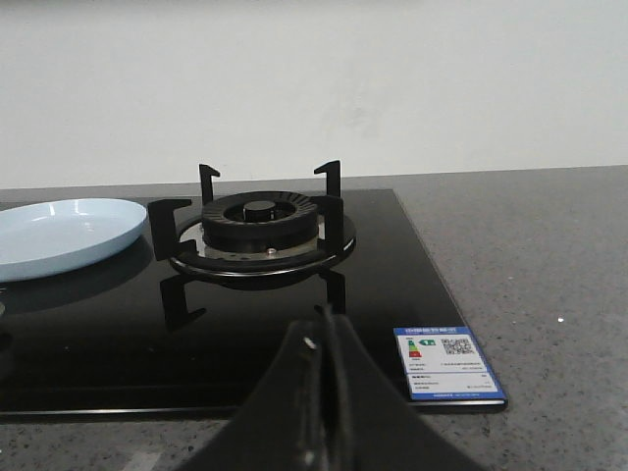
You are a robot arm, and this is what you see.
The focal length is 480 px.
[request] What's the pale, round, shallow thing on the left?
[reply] A plate or shallow dish
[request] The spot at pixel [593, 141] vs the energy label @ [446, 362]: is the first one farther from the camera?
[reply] yes
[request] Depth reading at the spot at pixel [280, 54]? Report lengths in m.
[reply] 0.678 metres
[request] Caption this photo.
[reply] A black gas stove with a pale plate on it sits on a speckled grey countertop.
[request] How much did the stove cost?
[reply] Can't tell from the photo
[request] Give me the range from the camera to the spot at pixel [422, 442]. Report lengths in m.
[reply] 0.067 metres
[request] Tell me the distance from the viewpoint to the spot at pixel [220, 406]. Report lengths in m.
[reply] 0.244 metres
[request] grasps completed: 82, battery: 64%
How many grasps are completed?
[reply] 82 grasps have been completed.
